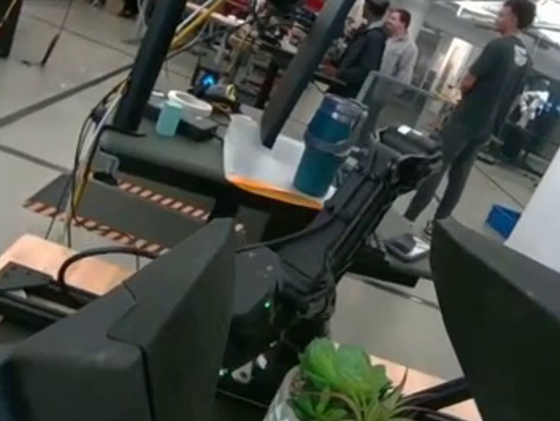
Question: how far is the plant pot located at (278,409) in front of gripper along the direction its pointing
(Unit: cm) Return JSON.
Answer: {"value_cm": 28.4}

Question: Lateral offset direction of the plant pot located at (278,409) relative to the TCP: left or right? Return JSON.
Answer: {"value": "left"}

